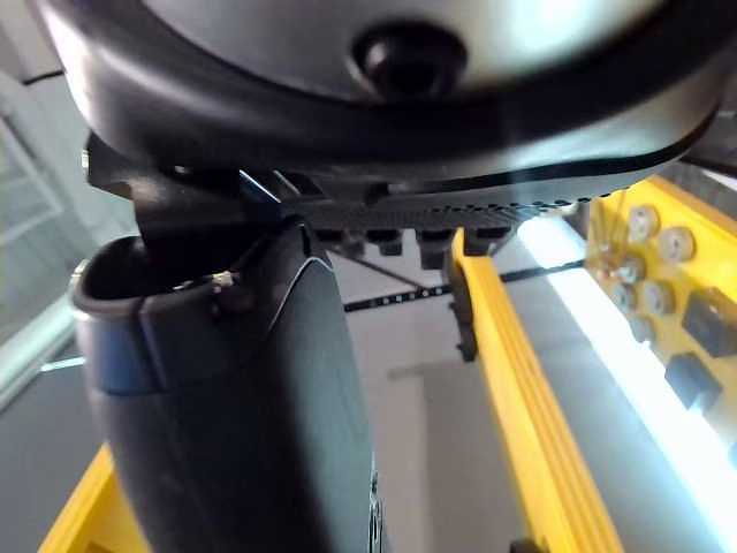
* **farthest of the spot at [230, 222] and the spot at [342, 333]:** The spot at [342, 333]
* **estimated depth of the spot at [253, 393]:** 57mm
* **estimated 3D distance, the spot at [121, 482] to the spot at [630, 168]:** 106mm
